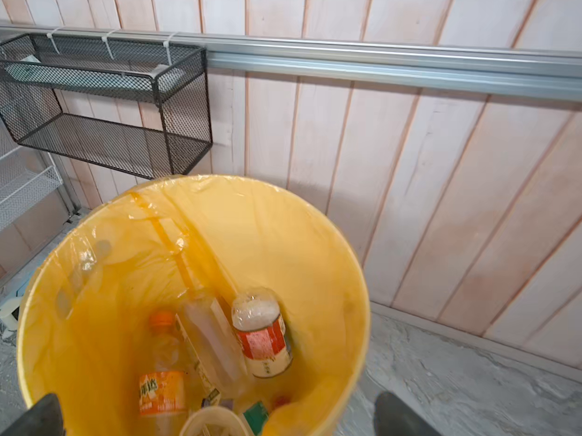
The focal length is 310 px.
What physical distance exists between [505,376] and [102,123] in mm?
734

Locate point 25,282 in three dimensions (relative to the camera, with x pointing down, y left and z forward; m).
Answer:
(0.117, 0.507, 0.498)

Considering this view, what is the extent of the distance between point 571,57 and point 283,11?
27.6 centimetres

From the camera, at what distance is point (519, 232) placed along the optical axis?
1.605 ft

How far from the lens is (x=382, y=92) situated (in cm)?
42.6

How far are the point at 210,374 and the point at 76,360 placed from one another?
0.598ft

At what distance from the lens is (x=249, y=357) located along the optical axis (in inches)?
16.06

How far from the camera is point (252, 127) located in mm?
495

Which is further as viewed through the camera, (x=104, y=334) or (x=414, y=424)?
(x=104, y=334)

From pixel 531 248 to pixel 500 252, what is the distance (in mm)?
30

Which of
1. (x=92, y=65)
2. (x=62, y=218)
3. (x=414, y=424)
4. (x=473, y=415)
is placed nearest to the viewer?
(x=414, y=424)

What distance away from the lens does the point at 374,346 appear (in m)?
0.541

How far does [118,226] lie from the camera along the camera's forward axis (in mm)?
294

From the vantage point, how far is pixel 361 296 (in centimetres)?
24.1

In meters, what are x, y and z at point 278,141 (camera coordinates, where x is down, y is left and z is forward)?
(-0.111, 0.025, 0.498)

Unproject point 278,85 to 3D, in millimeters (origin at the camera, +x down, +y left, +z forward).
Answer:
(-172, 22, 451)

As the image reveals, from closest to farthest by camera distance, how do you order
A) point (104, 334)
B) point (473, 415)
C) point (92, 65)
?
1. point (104, 334)
2. point (92, 65)
3. point (473, 415)

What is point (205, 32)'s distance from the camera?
42.7cm

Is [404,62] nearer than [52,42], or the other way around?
[404,62]

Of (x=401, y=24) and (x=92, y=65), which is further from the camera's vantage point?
(x=92, y=65)

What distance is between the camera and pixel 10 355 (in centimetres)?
43.4

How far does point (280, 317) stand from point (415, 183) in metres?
0.254

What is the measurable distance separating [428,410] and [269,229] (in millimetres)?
345
